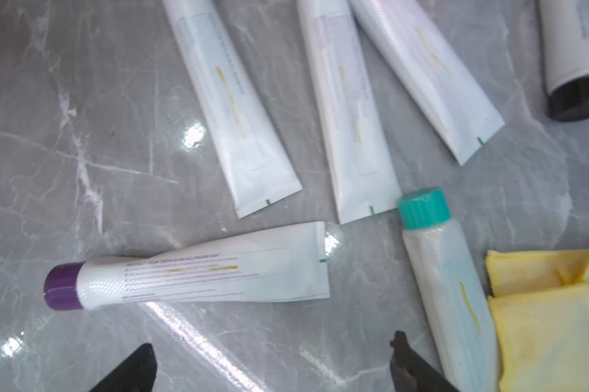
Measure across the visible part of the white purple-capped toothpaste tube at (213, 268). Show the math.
Actual span ≈ 17.9 cm
Endpoints: (44, 284), (326, 259)
Apparent span = √((326 − 44)² + (284 − 259)²) = 283 px
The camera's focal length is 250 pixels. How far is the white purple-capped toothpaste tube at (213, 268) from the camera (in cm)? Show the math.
Distance = focal length × actual span ÷ apparent span = 250 × 17.9 ÷ 283 = 15.8 cm
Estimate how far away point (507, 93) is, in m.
0.192
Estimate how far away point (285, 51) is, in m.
0.190
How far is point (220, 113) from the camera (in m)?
0.167
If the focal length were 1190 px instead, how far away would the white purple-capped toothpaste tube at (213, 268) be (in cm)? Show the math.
Distance = focal length × actual span ÷ apparent span = 1190 × 17.9 ÷ 283 = 75.3 cm
